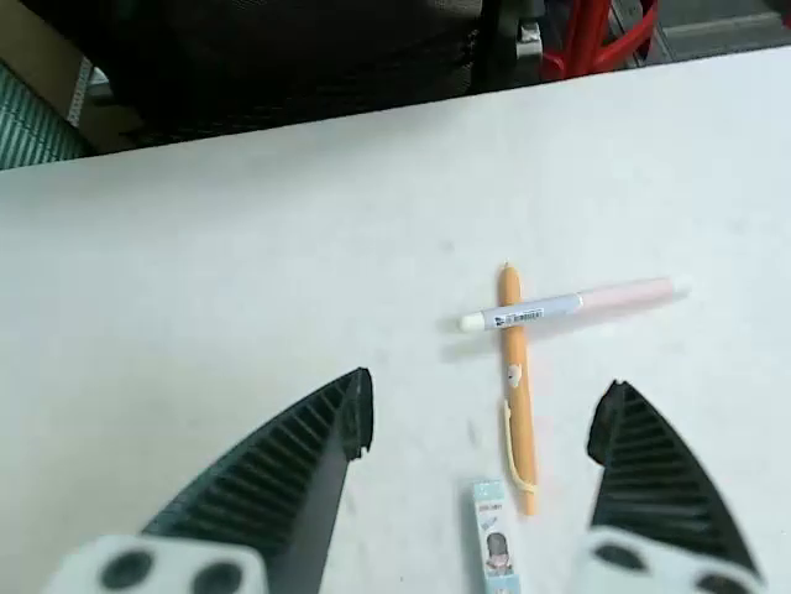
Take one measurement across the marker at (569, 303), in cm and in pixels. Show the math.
Physical size ≈ 13.8 cm
Edges: (459, 324), (680, 284)
Size in pixels = √((680 - 459)² + (324 - 284)²) = 225 px
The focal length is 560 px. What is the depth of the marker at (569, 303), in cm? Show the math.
Distance from the camera = focal length · physical size / size in pixels = 560 · 13.8 / 225 = 34.3 cm
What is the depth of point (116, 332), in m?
0.352
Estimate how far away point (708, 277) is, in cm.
34.5
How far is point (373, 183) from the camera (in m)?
0.381
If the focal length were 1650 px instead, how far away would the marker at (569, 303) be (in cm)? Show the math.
Distance from the camera = focal length · physical size / size in pixels = 1650 · 13.8 / 225 = 101.2 cm
